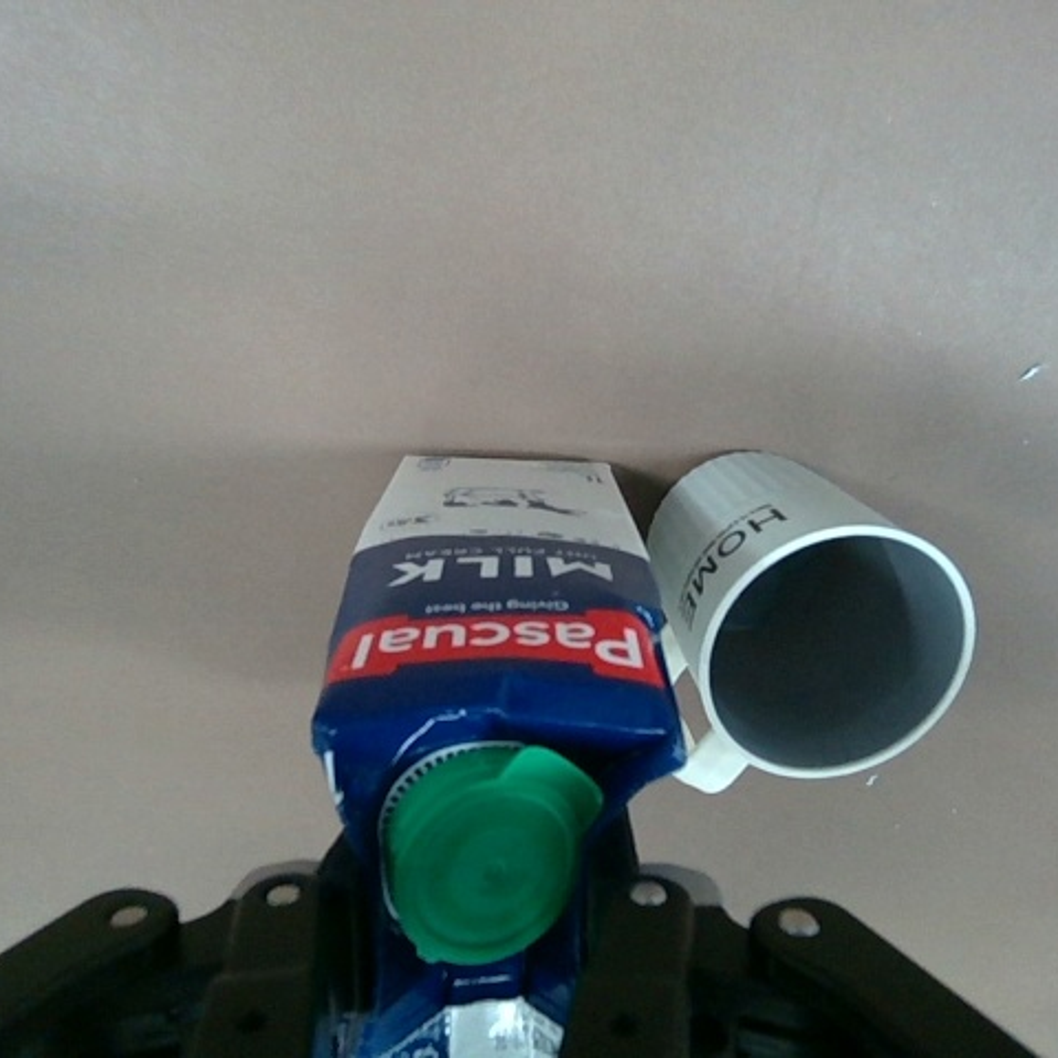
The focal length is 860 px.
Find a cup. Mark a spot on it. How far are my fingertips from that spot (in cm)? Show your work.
Where the fingertips would meet: pixel (493, 861), depth ≈ 16.4 cm
Cup: pixel (821, 627), depth ≈ 30.1 cm
Forward = object depth − fingertip depth = 30.1 − 16.4 = 13.7 cm
Right of the fingertips ≈ 10.7 cm
Down from the fingertips ≈ -3.1 cm
Straight-line distance = √(forward² + right² + down²) = √(13.7² + 10.7² + (-3.1)²) = 17.7 cm
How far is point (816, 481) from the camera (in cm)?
28.2
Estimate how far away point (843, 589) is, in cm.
29.6
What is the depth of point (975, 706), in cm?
36.8
